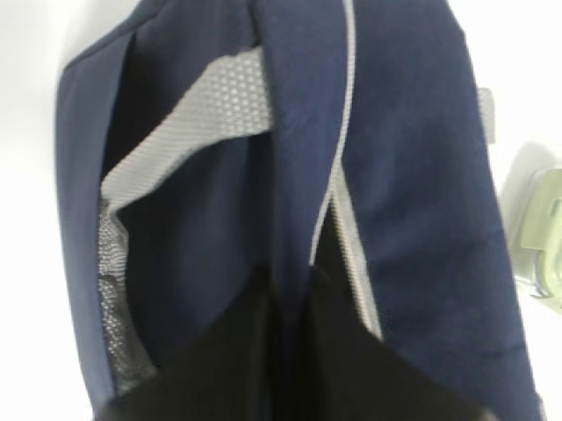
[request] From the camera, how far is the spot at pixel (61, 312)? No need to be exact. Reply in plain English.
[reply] 274 mm or so.
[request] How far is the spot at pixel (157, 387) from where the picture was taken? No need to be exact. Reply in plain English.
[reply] That's 62 mm.
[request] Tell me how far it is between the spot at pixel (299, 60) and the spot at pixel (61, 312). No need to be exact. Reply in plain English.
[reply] Around 250 mm, point to point.
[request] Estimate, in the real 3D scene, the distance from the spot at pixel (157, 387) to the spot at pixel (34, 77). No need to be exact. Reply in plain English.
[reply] Best guess: 275 mm.
